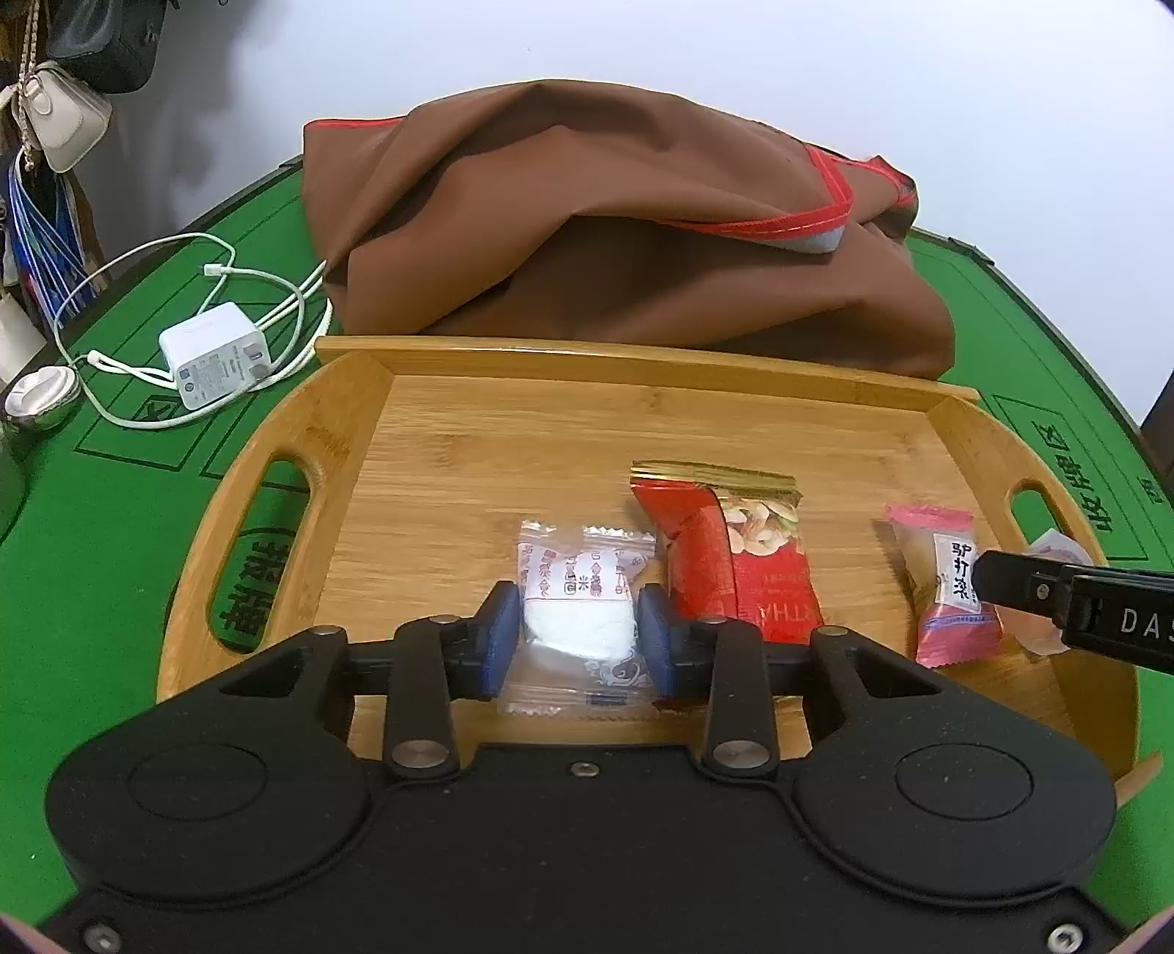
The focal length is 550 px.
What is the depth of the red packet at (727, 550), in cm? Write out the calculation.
Physical span ≈ 4.3 cm
Opposite edges: (667, 561), (800, 538)
Span in pixels = √((800 - 667)² + (561 - 538)²) = 135 px
Distance from the camera = focal length · physical span / span in pixels = 550 · 4.3 / 135 = 17.5 cm
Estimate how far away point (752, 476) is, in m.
0.183
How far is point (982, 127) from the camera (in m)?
0.505
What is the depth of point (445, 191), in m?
0.236
